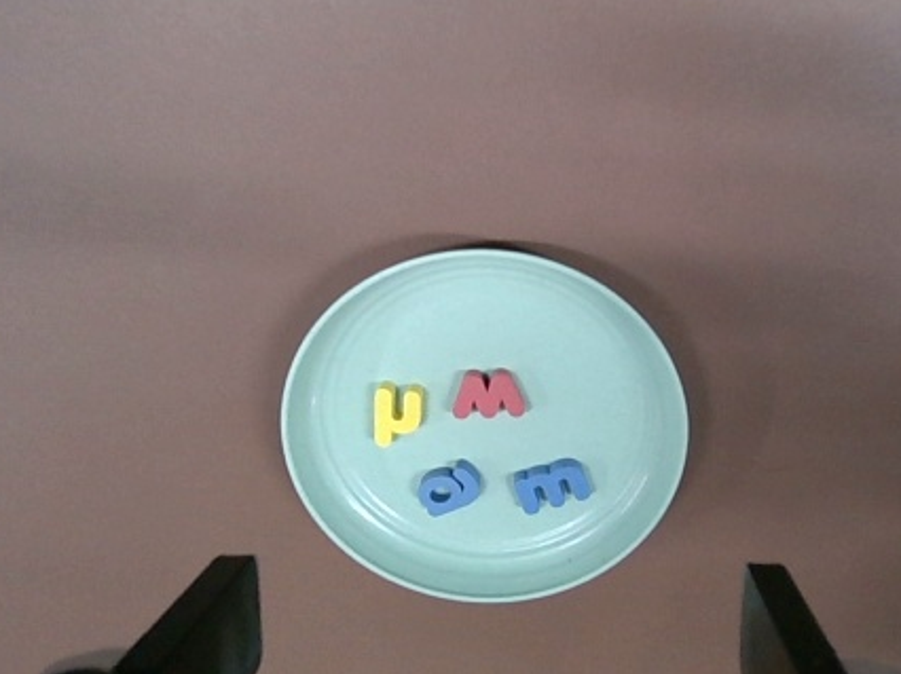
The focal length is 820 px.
The real width of the round pale mint-green plate is roughly 197 mm.
